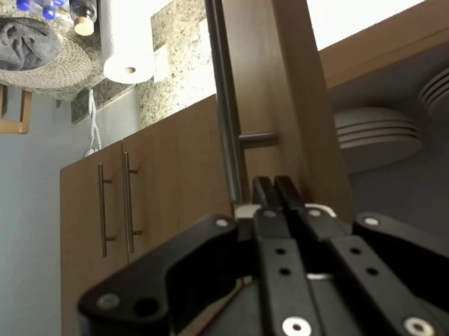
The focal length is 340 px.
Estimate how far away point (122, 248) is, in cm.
70.6
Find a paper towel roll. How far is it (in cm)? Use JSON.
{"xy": [125, 21], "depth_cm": 98.8}
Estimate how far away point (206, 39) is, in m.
1.048
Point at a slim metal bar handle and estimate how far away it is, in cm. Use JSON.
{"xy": [258, 140], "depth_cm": 19.5}
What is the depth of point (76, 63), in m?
1.239
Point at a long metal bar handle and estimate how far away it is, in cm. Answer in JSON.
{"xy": [102, 181], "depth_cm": 75.3}
